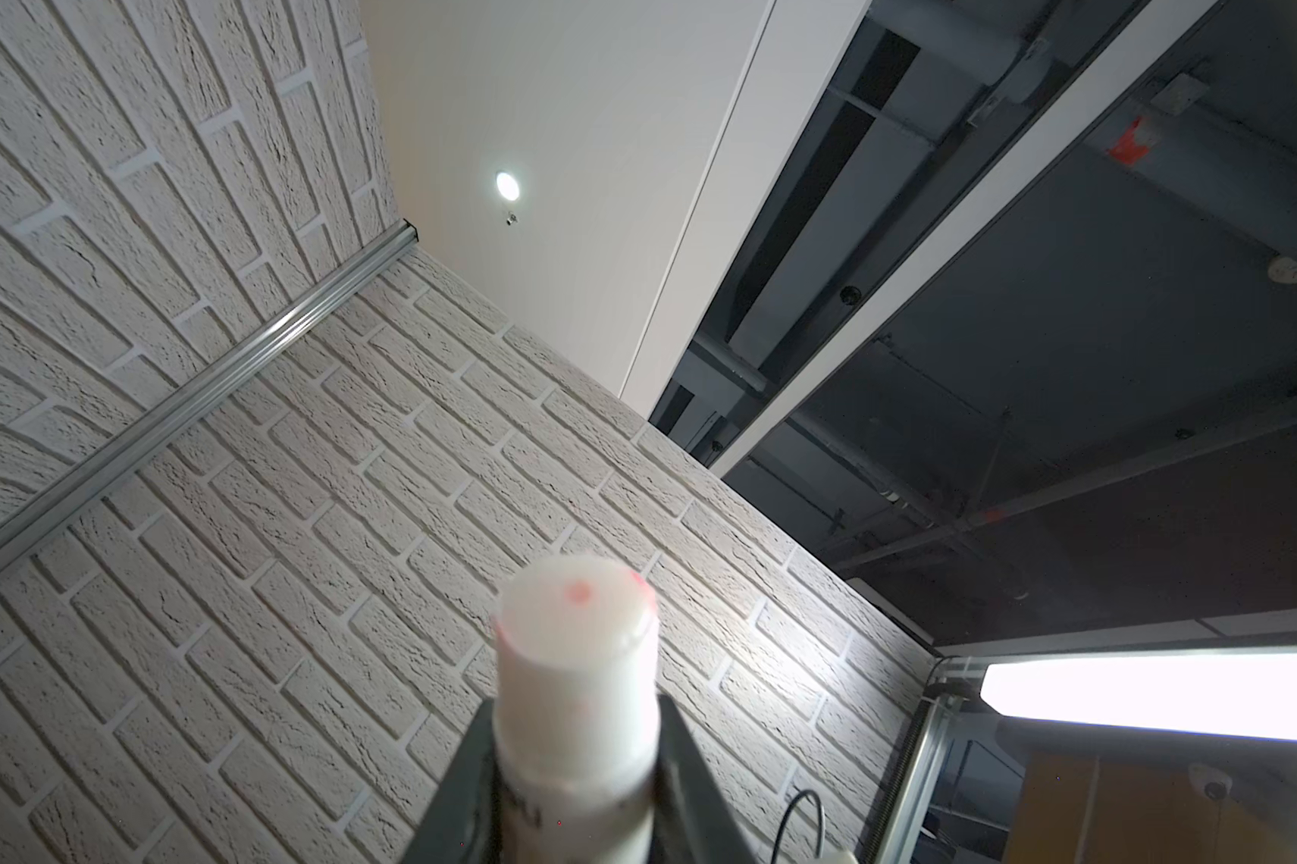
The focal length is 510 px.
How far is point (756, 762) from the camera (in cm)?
60.2
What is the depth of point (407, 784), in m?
0.56
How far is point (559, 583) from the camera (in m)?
0.07
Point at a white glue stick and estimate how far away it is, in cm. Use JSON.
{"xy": [575, 714], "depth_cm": 6.5}
